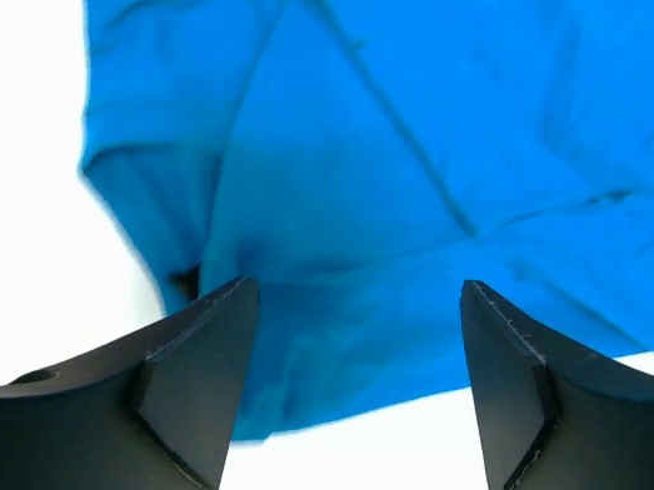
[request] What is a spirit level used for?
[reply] It is used to check whether a surface is perfectly horizontal or vertical.
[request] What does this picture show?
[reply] It shows a close view of a creased blue cloth on a white background, with a dark two-fingered gripper at the bottom edge.
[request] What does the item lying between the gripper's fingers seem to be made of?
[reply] It seems to be made of soft fabric.
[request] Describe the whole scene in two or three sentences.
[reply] A bright blue piece of cloth with creases and folds lies on a plain white surface. Two dark gripper fingers reach in from the lower left and lower right corners.
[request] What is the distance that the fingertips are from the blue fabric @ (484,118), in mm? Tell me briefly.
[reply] 133 mm away.
